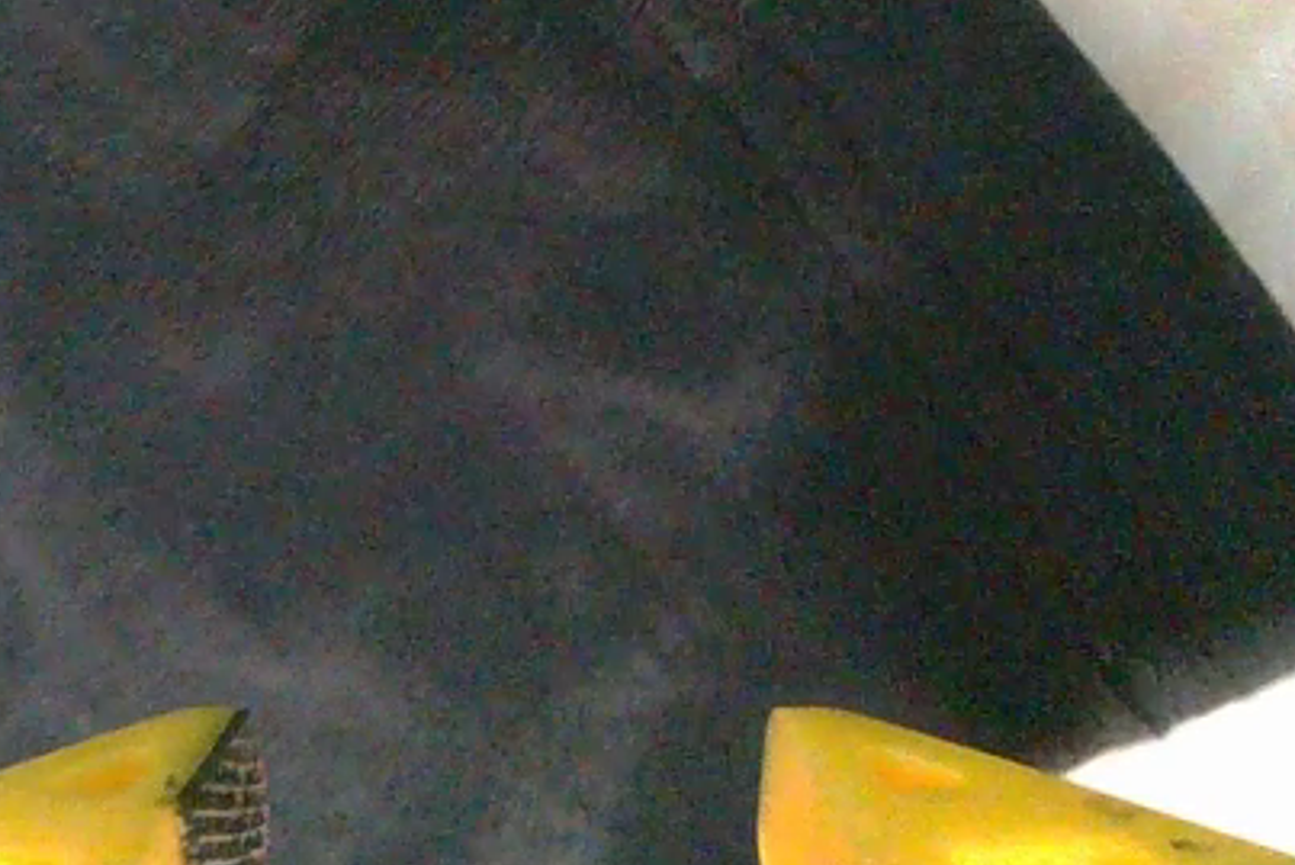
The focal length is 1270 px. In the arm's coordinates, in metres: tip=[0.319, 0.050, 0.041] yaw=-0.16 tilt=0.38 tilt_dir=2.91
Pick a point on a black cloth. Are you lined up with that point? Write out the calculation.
Black cloth: at (255, 127)
Where the gripper would land: (627, 544)
Gap right in the picture ≈ -0.036 m
Gap up in the picture ≈ 0.038 m
Picture right, in the arm's axes = (cos(yaw), sin(yaw)) = (cos(-0.16), sin(-0.16)) = (0.987, -0.159)
Picture up, in the arm's axes = (-sin(yaw), cos(yaw)) = (0.159, 0.987)
Move = gap right × picture right + gap up × picture up = -0.036 × (0.987, -0.159) + 0.038 × (0.159, 0.987) = (-0.029, 0.043) m
Target = tip + move = (0.319, 0.050) + (-0.029, 0.043) = (0.290, 0.093) m
Length of the move = √((-0.029)² + 0.043²) = 0.052 m
Lined up (within 0.02 m)? 0.052 ≥ 0.02, so no
